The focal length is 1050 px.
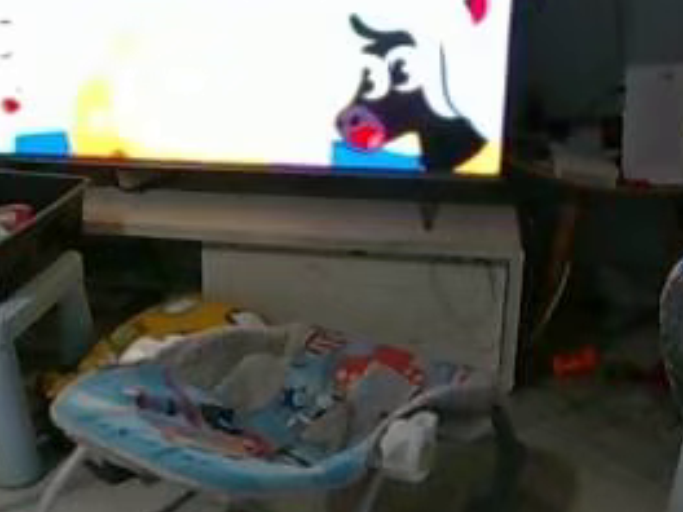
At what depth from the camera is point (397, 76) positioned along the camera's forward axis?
1731mm

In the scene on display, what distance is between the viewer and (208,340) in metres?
1.375

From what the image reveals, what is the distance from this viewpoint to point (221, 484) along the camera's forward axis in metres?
1.011

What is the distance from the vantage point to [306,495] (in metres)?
1.038

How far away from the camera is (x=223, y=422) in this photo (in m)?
1.298

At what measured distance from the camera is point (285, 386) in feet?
4.783

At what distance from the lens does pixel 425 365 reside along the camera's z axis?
1.458 meters

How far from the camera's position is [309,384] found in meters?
1.464

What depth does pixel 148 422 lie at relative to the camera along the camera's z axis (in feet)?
3.555
